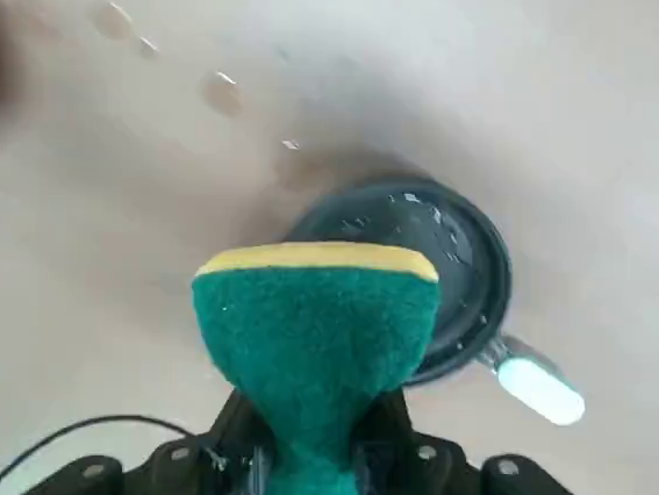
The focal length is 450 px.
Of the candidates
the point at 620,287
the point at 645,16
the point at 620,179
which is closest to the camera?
the point at 645,16

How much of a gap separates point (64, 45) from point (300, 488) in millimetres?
291

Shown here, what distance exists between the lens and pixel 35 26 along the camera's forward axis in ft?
0.915

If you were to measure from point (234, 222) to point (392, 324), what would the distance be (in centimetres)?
22.3

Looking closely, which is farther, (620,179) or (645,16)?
(620,179)

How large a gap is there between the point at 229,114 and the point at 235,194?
5.3 centimetres

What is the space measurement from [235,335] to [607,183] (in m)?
0.274

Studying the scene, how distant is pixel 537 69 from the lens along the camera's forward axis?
0.262m

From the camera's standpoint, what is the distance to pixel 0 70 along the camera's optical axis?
0.291 metres

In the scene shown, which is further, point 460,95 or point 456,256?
point 456,256

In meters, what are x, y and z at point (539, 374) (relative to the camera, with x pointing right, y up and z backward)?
(0.147, -0.089, -0.305)

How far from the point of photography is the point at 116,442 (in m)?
0.422

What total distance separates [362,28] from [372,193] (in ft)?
0.322

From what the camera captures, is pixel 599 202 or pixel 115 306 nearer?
pixel 599 202

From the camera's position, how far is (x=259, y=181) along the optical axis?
1.009 ft

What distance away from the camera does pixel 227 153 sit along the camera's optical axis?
0.301 metres

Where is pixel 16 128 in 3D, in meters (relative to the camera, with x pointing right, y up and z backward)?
(-0.207, 0.079, -0.306)

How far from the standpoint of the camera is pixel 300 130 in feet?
0.956

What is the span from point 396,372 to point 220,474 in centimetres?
5.0

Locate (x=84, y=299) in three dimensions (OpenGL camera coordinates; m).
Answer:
(-0.191, -0.041, -0.357)

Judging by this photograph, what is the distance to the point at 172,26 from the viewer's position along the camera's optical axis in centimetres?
27.2

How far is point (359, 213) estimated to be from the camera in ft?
1.002

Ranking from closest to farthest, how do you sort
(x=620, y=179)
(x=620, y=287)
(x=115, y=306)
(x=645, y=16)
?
(x=645, y=16)
(x=620, y=179)
(x=620, y=287)
(x=115, y=306)
